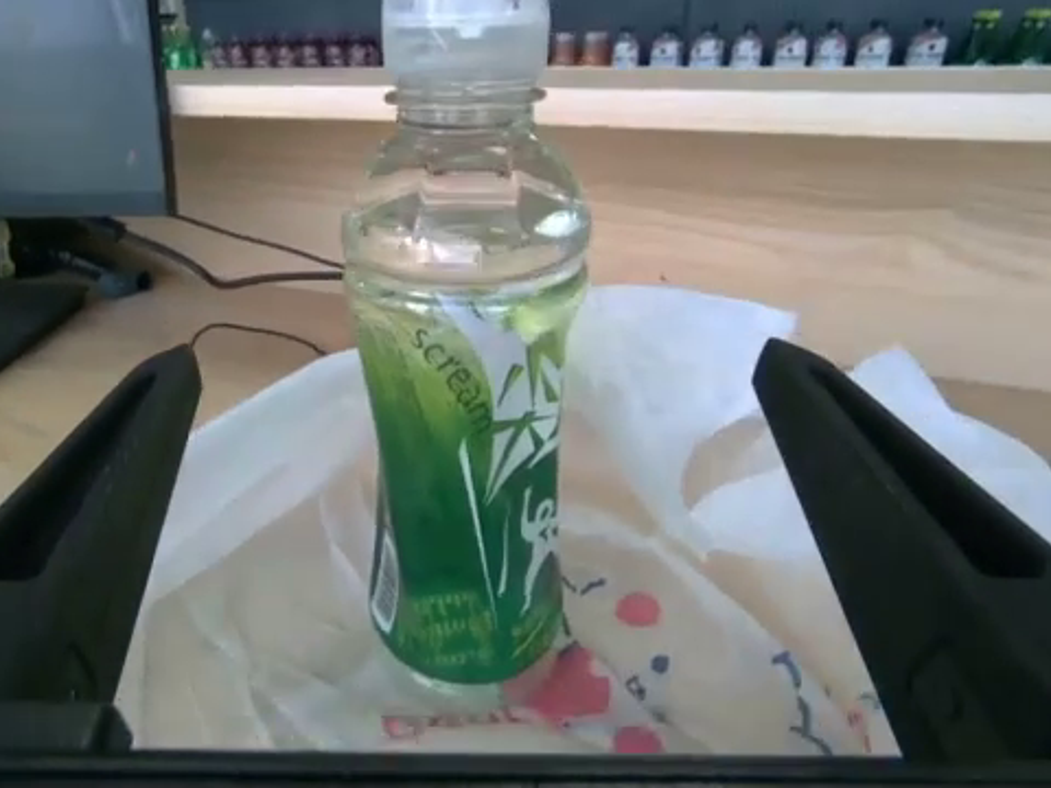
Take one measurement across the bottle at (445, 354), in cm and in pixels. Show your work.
Real size ≈ 5.3 cm
Opposite edges: (360, 354), (566, 354)
Size in the image = 566 − 360 = 206 px
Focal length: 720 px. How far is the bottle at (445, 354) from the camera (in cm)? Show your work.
Distance from the camera = focal length × real size ÷ size in the image = 720 × 5.3 ÷ 206 = 18.5 cm
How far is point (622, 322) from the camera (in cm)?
23.2
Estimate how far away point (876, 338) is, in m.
0.439
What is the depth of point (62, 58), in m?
0.413
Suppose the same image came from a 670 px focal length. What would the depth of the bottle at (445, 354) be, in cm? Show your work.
Distance from the camera = focal length × real size ÷ size in the image = 670 × 5.3 ÷ 206 = 17.2 cm
